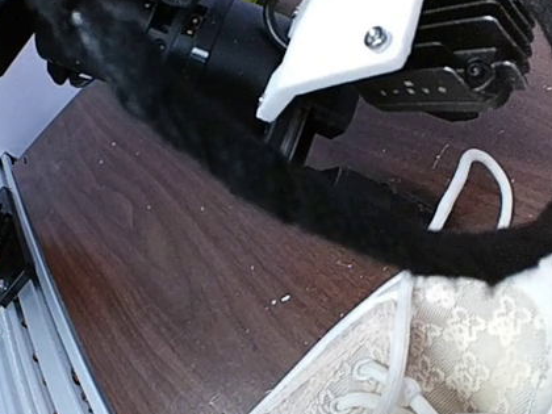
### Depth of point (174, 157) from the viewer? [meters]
Around 0.360 meters.

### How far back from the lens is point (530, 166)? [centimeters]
It's about 21.1 centimeters away.

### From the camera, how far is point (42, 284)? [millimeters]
351 millimeters, roughly.

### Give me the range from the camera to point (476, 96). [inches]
The camera is 3.9 inches from point (476, 96).

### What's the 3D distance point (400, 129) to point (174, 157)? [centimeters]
They're about 18.7 centimeters apart.

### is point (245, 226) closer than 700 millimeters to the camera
Yes

